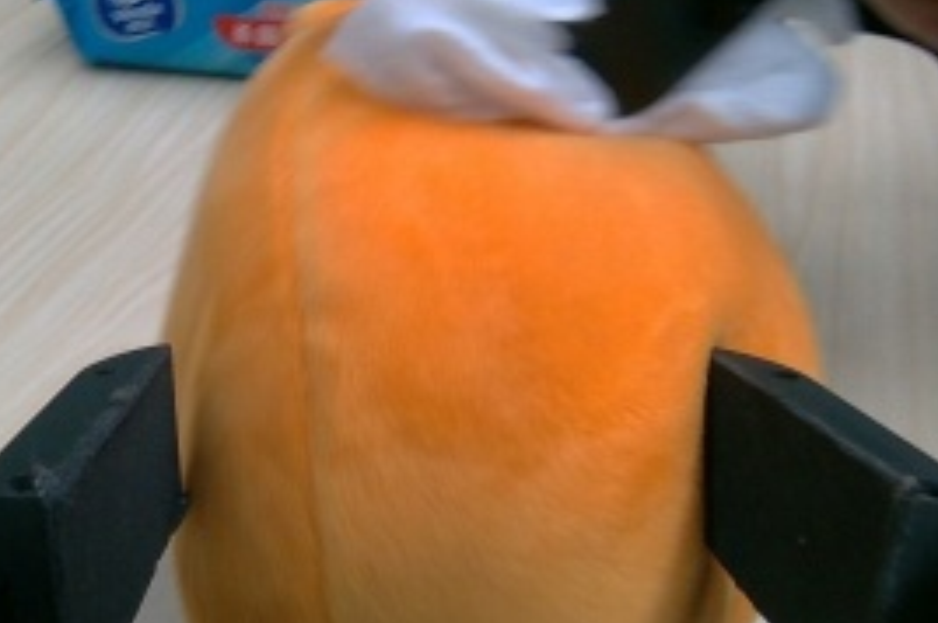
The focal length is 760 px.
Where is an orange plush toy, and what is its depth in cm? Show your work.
Position in the image: (463, 292)
Edge pixels: (176, 344), (699, 477)
Span in the image = √((699 − 176)² + (477 − 344)²) = 540 px
Real span ≈ 6.5 cm
Depth = focal length × real span / span in the image = 760 × 6.5 / 540 = 9.1 cm
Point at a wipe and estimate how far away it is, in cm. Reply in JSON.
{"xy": [453, 36], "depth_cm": 9.6}
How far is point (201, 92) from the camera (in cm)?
31.2
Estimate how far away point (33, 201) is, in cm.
26.2
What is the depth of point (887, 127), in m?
0.320
